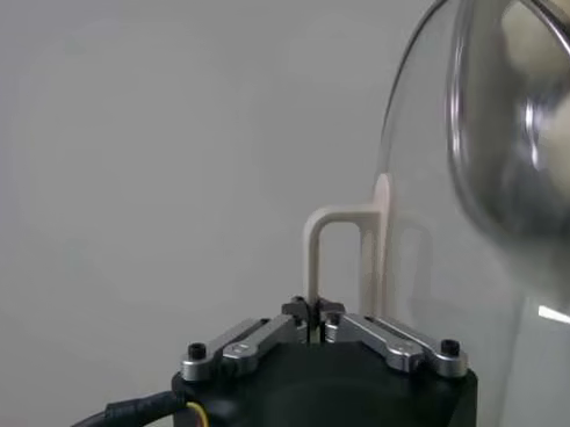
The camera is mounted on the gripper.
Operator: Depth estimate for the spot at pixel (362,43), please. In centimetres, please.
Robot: 52.9
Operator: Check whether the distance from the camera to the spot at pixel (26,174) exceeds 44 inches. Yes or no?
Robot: No.
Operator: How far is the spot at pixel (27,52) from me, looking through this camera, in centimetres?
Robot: 56.6
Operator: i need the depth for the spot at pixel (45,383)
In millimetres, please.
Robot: 660
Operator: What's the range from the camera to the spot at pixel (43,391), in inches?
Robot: 26.1
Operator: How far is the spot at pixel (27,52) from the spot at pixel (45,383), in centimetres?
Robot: 54.2
